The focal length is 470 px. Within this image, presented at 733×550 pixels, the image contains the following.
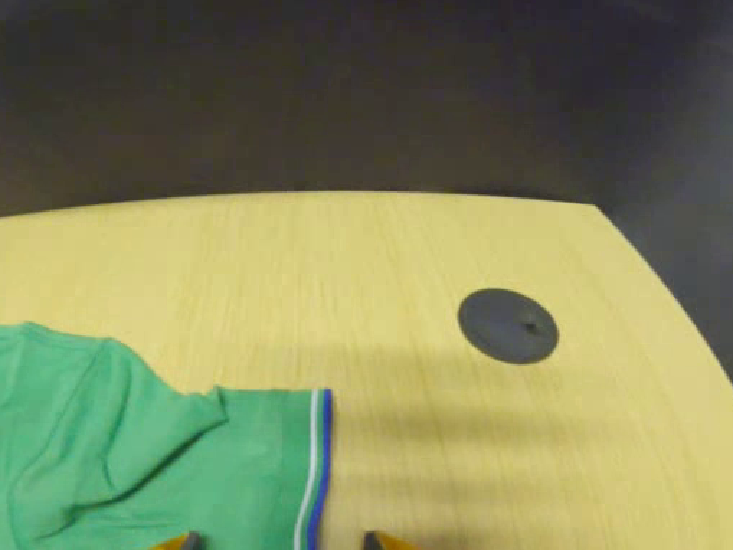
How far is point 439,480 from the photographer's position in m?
0.15

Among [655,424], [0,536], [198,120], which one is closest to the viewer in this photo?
[0,536]

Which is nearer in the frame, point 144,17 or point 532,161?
point 144,17

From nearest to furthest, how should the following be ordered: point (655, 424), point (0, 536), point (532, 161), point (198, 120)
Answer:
1. point (0, 536)
2. point (655, 424)
3. point (198, 120)
4. point (532, 161)

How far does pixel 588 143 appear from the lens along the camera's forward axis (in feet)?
0.98

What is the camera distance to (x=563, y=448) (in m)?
0.16

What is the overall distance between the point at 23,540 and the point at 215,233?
0.718 ft

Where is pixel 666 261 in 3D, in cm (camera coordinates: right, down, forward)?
(24.8, -2.4, 32.1)

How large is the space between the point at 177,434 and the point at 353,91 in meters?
0.23

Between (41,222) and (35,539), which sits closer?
(35,539)

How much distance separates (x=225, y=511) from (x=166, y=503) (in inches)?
0.90

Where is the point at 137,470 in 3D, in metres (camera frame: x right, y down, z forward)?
(-0.083, 0.080, 0.139)

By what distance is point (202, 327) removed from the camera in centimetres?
20.4

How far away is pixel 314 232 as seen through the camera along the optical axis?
0.918ft

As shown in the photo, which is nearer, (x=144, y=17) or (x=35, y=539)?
(x=35, y=539)

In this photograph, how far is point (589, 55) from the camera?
9.26 inches

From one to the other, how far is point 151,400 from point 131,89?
209 millimetres

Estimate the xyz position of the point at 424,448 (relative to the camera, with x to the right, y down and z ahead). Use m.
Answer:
(0.024, 0.072, 0.161)

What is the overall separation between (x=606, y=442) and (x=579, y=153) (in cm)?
23.4

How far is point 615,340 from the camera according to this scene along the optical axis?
0.729 feet

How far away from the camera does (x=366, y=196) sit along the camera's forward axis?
325 millimetres

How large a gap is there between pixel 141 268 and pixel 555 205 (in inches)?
12.00

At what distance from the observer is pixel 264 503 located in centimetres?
13.7
